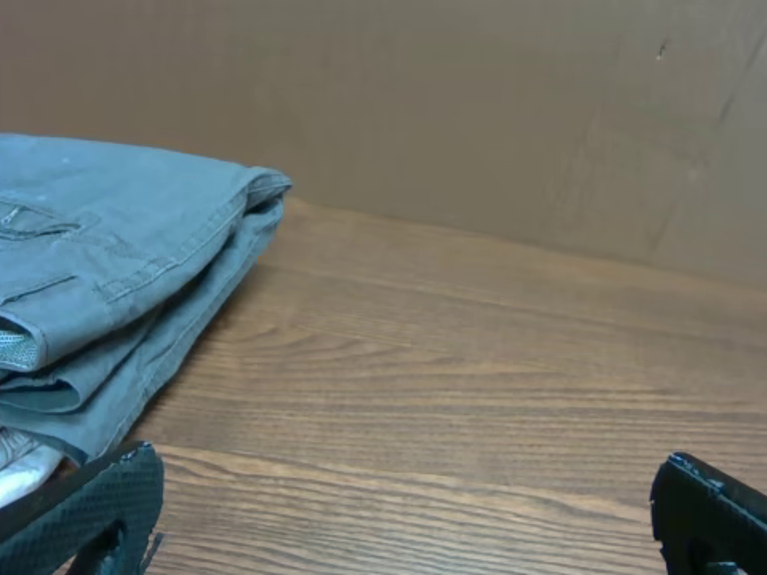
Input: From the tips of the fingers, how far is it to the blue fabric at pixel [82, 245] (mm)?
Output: 261mm
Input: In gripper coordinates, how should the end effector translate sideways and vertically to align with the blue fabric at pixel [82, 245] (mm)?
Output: 178mm to the left, then 28mm down
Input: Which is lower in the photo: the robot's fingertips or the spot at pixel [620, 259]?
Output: the robot's fingertips
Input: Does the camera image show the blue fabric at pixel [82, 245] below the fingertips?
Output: no
